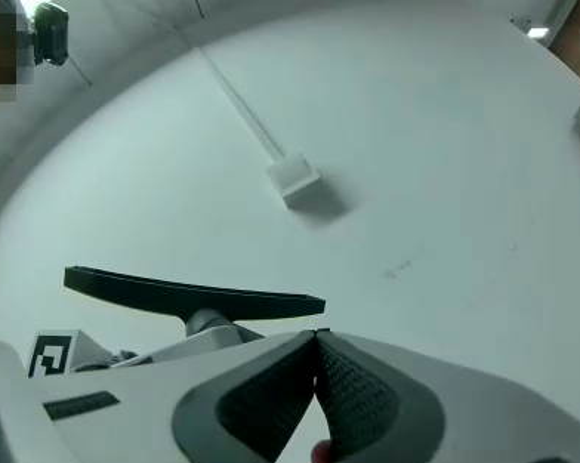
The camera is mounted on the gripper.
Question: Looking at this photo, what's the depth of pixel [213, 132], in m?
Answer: around 0.548 m

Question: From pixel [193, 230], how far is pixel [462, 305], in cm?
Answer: around 56.0 cm

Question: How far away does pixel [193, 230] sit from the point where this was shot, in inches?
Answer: around 18.3 in

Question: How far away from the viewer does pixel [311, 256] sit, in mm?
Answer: around 415 mm

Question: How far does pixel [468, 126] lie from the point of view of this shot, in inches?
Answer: around 18.0 in

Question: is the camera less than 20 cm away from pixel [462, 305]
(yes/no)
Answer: no

